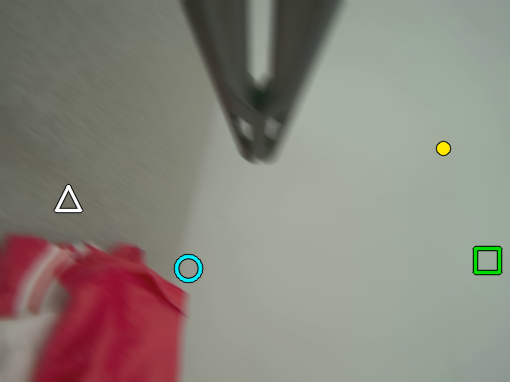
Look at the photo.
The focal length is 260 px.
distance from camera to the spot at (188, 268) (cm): 39.3
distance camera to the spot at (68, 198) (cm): 14.8
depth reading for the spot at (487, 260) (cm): 39.2
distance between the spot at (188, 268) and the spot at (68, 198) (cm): 26.9
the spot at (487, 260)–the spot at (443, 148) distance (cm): 19.2
